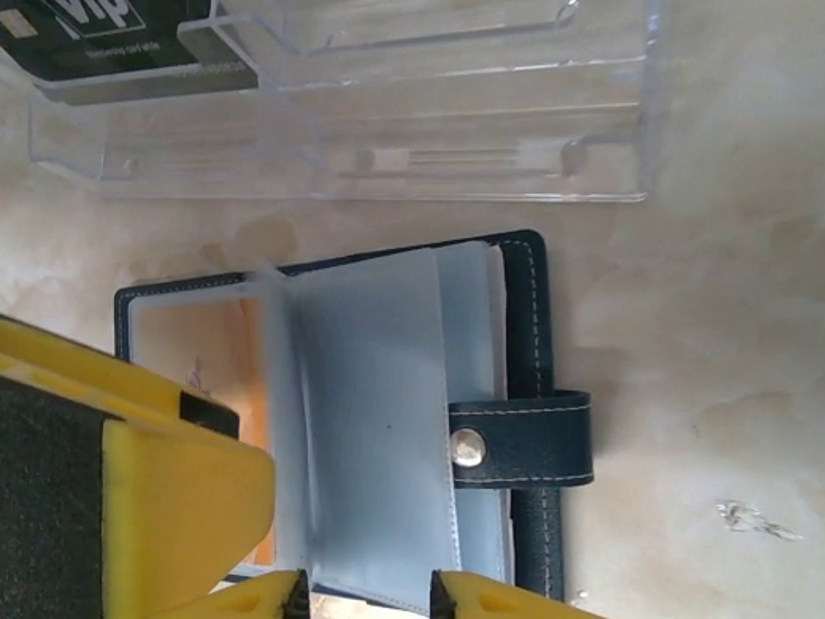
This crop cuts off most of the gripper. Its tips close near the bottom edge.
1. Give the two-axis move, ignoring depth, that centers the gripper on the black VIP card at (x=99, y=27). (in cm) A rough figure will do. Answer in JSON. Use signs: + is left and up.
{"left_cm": 8, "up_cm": 8}
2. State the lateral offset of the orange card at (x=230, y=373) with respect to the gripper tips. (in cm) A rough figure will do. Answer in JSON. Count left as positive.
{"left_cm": 4}
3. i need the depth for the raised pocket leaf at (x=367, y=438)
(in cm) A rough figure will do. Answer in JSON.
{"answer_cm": 18}
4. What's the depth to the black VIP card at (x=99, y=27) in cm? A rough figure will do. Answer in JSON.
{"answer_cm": 17}
